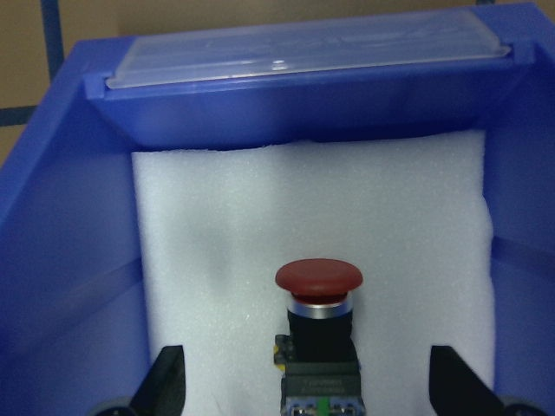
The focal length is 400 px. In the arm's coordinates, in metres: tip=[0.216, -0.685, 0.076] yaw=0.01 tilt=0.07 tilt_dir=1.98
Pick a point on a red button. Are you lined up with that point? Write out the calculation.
Red button: at (310, 277)
Spot straight below the gripper: (309, 341)
Offset right in the picture ≈ 0.001 m
Offset up in the picture ≈ 0.028 m
Picture right, in the arm's axes = (cos(yaw), sin(yaw)) = (cos(0.01), sin(0.01)) = (1.000, 0.010)
Picture up, in the arm's axes = (-sin(yaw), cos(yaw)) = (-0.010, 1.000)
Move = offset right × picture right + offset up × picture up = 0.001 × (1.000, 0.010) + 0.028 × (-0.010, 1.000) = (0.001, 0.028) m
New position = tip + move = (0.216, -0.685) + (0.001, 0.028) = (0.217, -0.657) m
Distance to move = √(0.001² + 0.028²) = 0.028 m
Lined up (within 0.02 m)? 0.028 ≥ 0.02, so no
